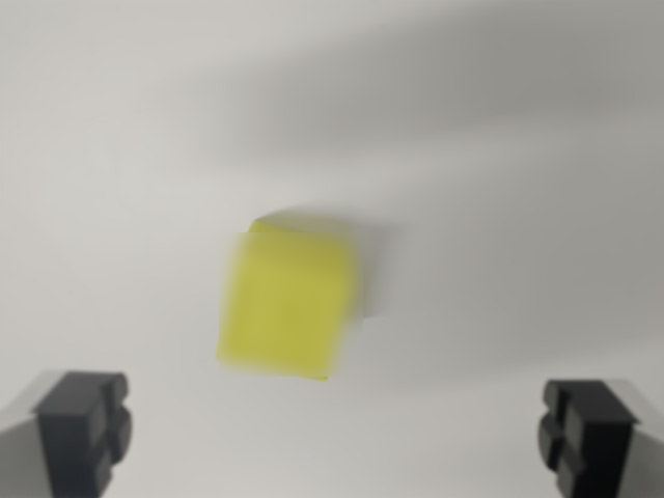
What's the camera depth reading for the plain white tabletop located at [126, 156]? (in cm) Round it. 27 cm
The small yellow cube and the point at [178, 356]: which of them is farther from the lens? The point at [178, 356]
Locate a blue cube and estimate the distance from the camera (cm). I'd need a view that shows the blue cube, and this one doesn't.
